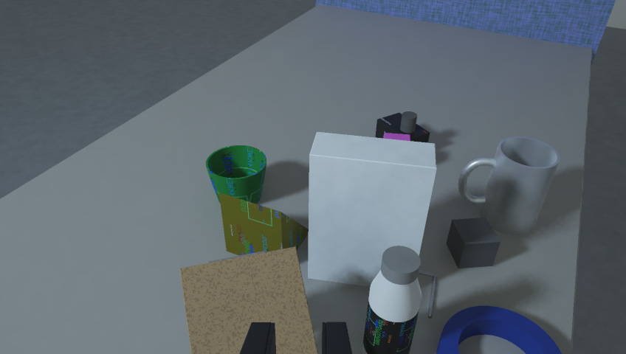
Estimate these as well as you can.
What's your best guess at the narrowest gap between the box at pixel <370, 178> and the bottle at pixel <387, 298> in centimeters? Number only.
6

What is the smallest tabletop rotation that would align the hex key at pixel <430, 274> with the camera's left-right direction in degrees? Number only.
73

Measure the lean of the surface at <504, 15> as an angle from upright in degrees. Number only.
0

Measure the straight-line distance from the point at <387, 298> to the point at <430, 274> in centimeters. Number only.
16

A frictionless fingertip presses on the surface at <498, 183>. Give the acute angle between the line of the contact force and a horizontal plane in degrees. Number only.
0

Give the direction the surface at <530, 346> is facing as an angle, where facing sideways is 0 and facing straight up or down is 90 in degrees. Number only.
0

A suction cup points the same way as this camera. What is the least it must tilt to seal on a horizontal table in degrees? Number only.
54

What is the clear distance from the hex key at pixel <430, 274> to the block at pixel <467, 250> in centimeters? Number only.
3

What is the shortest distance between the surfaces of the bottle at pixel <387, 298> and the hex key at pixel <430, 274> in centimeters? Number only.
4

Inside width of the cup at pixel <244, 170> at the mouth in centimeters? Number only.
7

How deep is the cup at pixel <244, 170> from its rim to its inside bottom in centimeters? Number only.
5

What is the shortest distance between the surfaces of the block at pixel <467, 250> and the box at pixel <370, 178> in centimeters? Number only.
5

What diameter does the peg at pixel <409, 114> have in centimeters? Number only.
2

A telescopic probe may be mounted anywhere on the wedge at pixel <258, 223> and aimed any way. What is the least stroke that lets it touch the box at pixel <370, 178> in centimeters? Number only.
2

